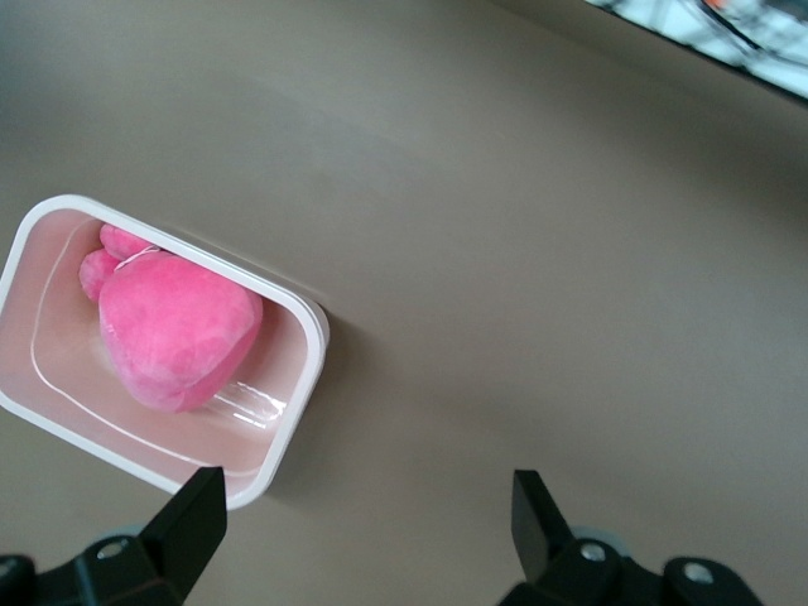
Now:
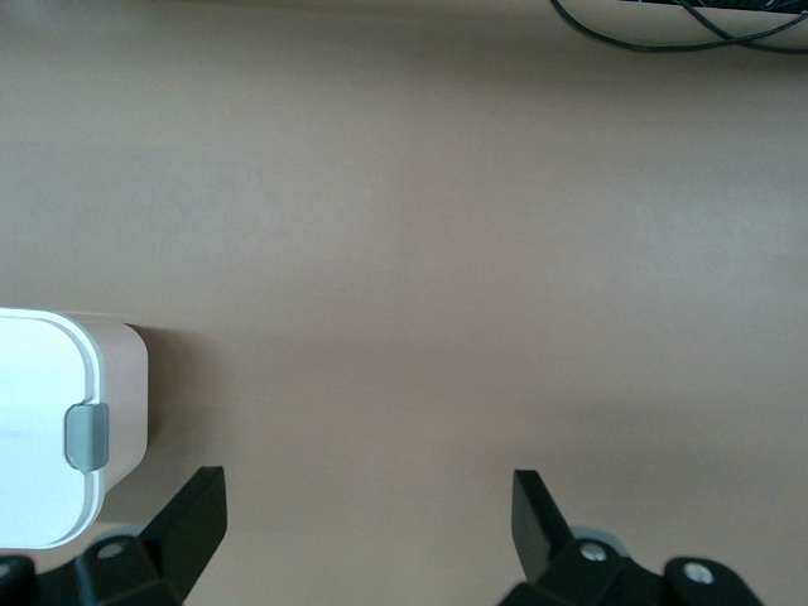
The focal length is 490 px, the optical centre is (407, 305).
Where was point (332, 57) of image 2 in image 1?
[625, 119]
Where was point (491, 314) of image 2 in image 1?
[675, 432]
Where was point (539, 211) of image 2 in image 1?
[767, 351]
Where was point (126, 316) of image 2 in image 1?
[320, 295]
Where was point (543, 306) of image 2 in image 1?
[730, 444]
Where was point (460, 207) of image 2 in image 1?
[689, 317]
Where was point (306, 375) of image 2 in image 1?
[469, 418]
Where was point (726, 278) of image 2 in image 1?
out of view
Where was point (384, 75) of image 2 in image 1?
[670, 157]
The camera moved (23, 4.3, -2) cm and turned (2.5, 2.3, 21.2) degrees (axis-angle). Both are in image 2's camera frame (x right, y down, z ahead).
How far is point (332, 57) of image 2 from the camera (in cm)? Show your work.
Match in image 1: (625, 119)
Lens distortion: small
With the camera's turn undone = (625, 119) rotated by (-2.5, -2.3, -21.2) degrees = (524, 85)
Shift in x = 524 - 332 = 192 px
Pixels from centre = 524 - 407 = 117 px
Depth = (focal length * move right - pixels from centre * move ahead) / shift = (490 * 23 - 117 * (-2)) / 192 = (11270 - (-234)) / 192 = 11504 / 192 = 59.9 cm
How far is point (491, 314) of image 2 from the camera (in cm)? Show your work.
Match in image 1: (675, 432)
Lens distortion: small
With the camera's turn undone = (675, 432) rotated by (-2.5, -2.3, -21.2) degrees = (683, 350)
Shift in x = 683 - 491 = 192 px
Pixels from centre = 683 - 407 = 276 px
Depth = (focal length * move right - pixels from centre * move ahead) / shift = (490 * 23 - 276 * (-2)) / 192 = (11270 - (-552)) / 192 = 11822 / 192 = 61.6 cm
